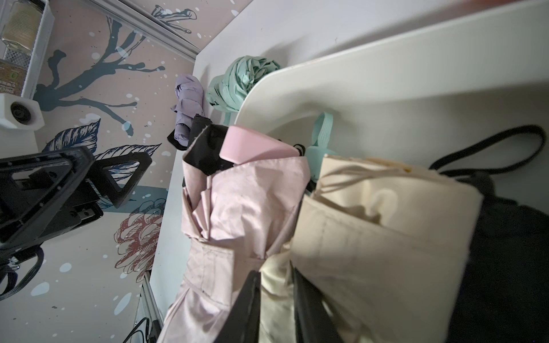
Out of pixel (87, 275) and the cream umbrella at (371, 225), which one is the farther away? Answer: pixel (87, 275)
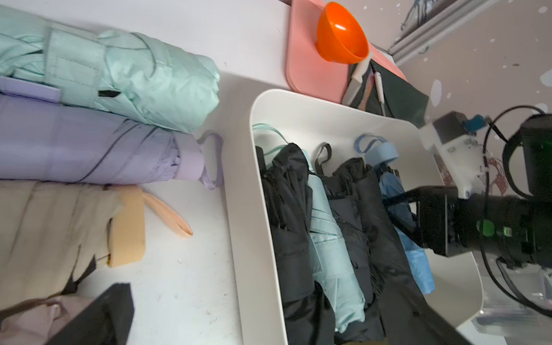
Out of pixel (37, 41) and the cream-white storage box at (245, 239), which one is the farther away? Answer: cream-white storage box at (245, 239)
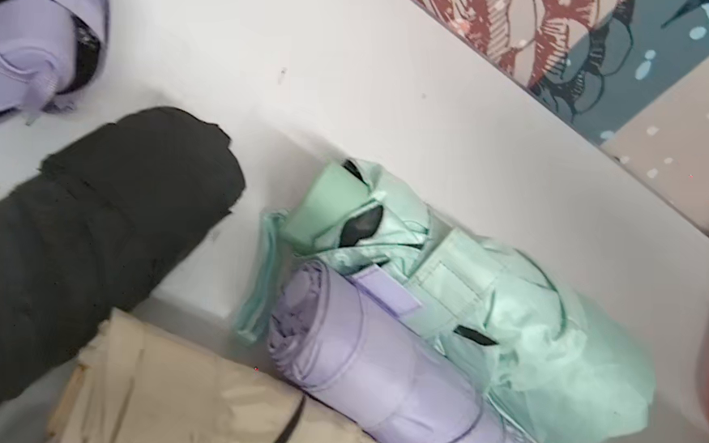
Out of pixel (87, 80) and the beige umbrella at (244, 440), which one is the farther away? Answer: pixel (87, 80)
